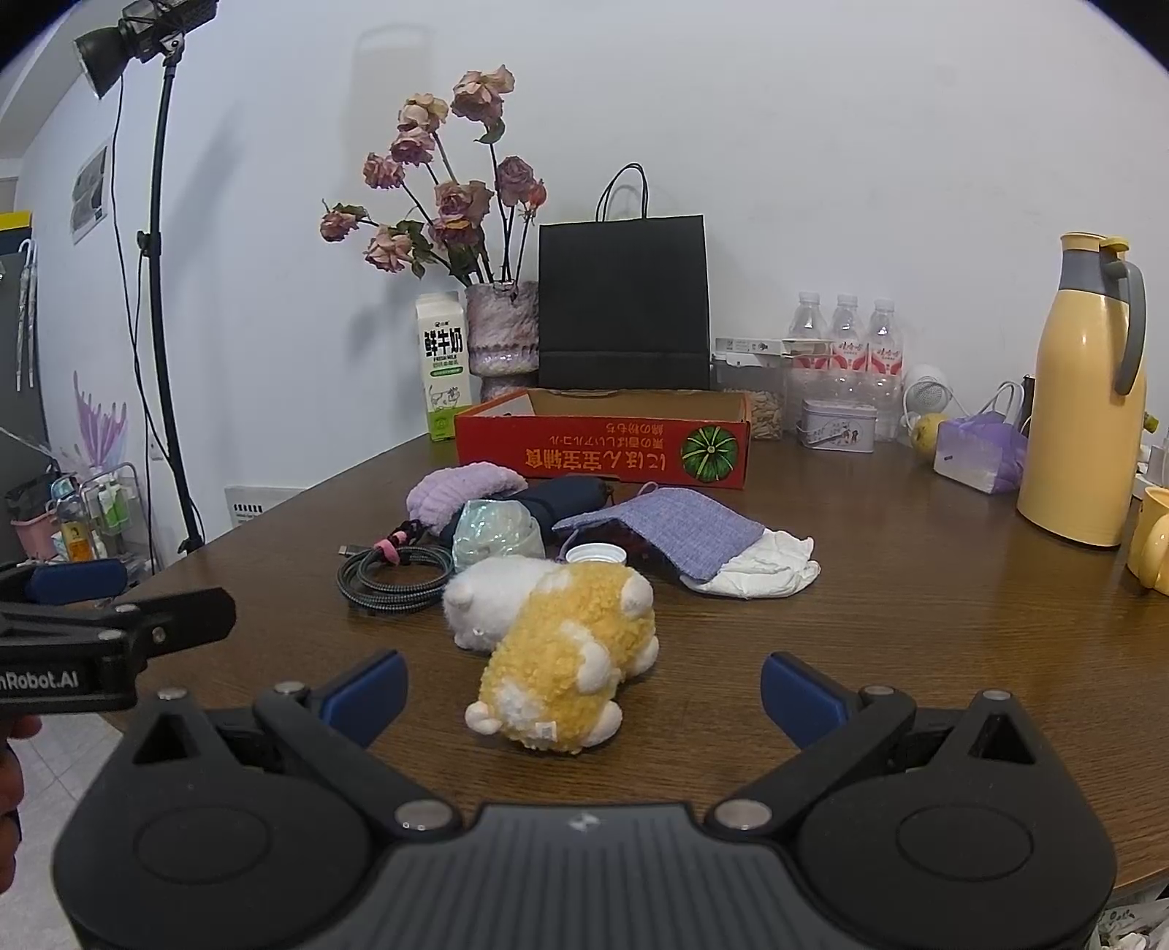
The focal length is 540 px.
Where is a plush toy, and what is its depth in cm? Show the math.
Position in the image: (582, 631)
Opposite edges: (510, 627), (617, 685)
Span in the image = √((617 - 510)² + (685 - 627)²) = 122 px
Actual span ≈ 5.2 cm
Depth = focal length · actual span / span in the image = 540 · 5.2 / 122 = 23.0 cm
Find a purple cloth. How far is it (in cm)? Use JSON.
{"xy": [687, 525], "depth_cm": 37.6}
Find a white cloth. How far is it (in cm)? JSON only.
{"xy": [777, 565], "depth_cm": 34.1}
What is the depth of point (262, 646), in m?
0.30
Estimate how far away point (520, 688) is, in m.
0.21
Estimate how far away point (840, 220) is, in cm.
68.9
